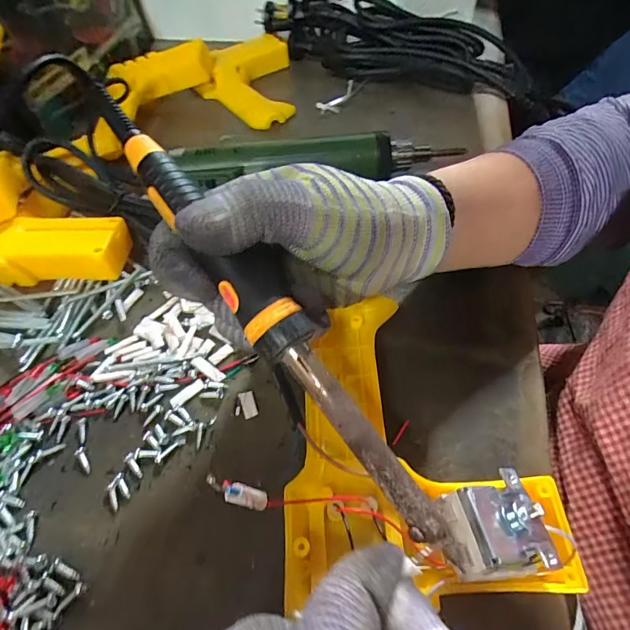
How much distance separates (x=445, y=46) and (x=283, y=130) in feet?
0.727

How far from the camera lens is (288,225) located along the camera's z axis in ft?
0.515

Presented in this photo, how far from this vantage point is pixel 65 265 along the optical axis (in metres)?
0.278

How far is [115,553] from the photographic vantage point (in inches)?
7.62

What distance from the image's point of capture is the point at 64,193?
1.101 ft

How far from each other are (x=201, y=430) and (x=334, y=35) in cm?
45.5

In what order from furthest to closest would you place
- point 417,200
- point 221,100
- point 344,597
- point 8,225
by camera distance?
point 221,100 > point 8,225 > point 417,200 > point 344,597

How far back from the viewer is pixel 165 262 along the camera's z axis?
0.166 metres

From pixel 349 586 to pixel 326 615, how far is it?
11 millimetres

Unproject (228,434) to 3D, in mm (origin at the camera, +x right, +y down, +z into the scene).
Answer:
(-49, 68, 226)

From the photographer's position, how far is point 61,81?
396mm

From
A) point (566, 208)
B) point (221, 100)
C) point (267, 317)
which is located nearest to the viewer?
point (267, 317)

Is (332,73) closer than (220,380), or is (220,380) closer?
(220,380)

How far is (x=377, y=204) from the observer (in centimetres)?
17.6

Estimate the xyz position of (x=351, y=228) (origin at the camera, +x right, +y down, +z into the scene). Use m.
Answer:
(0.015, -0.036, 0.168)

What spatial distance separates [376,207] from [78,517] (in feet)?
0.697

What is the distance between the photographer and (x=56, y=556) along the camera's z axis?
0.192 metres

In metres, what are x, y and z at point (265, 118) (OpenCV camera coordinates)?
(-0.050, -0.202, 0.413)

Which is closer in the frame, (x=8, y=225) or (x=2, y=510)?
(x=2, y=510)

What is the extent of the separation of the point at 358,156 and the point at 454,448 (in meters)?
0.236

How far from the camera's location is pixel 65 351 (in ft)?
0.845

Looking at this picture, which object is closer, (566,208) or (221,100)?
(566,208)

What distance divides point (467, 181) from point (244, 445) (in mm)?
189
